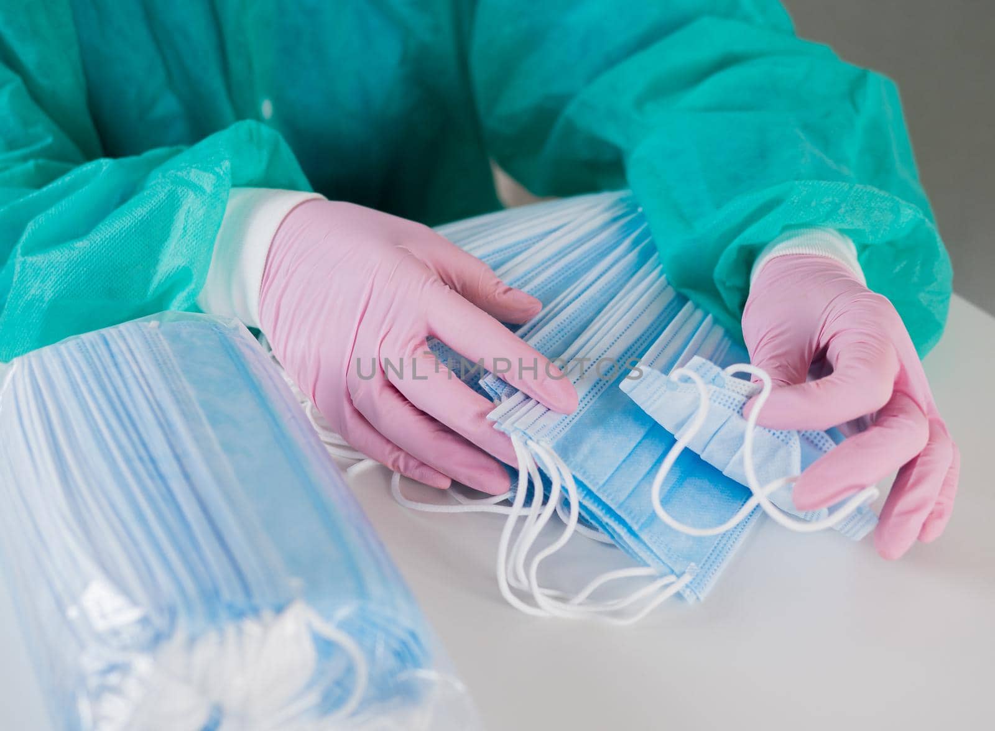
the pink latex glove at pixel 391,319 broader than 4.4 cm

Yep

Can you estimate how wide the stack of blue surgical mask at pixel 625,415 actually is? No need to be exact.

17 cm

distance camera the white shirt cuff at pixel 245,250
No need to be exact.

53 cm

